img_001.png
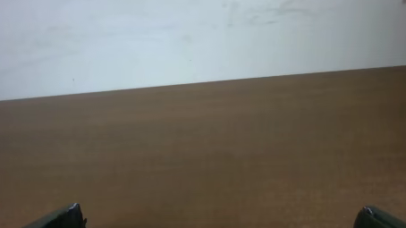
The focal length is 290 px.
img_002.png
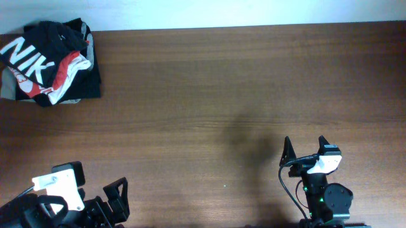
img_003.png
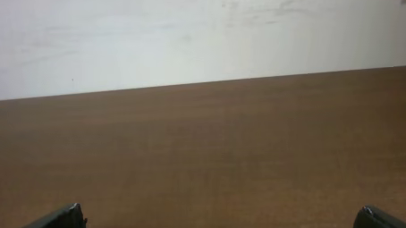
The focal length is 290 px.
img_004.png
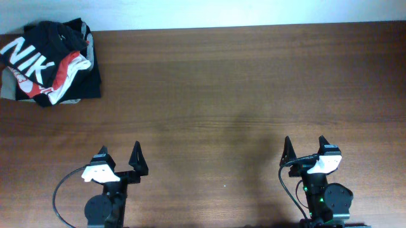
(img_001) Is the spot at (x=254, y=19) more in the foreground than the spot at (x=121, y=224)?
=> No.
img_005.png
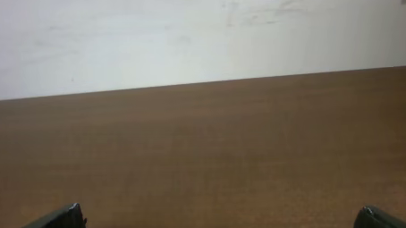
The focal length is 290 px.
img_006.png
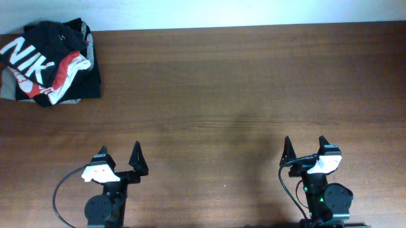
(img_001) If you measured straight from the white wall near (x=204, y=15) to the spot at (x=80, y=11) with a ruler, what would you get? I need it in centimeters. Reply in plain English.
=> ~24.3 centimetres
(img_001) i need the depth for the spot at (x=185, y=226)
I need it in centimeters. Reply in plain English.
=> The depth is 30.7 centimetres.
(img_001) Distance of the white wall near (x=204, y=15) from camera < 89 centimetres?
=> Yes.
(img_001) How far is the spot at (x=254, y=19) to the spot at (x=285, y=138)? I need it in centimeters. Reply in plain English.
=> About 26.4 centimetres apart.
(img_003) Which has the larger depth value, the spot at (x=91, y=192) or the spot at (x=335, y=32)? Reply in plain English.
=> The spot at (x=335, y=32) sits farther back.
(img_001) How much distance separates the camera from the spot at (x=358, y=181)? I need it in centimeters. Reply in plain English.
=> The depth is 32.4 centimetres.
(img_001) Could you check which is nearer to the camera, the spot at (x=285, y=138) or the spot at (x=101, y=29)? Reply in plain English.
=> Closer: the spot at (x=285, y=138)
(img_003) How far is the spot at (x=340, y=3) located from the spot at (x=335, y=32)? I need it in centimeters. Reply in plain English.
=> It comes to 5.2 centimetres.
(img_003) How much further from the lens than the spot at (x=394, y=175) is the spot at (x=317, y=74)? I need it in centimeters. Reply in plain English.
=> The spot at (x=317, y=74) sits 27.1 centimetres further back.
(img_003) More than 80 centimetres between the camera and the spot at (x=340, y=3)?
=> No.
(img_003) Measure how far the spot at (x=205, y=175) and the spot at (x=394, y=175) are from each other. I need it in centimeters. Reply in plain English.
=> It's about 22.5 centimetres.
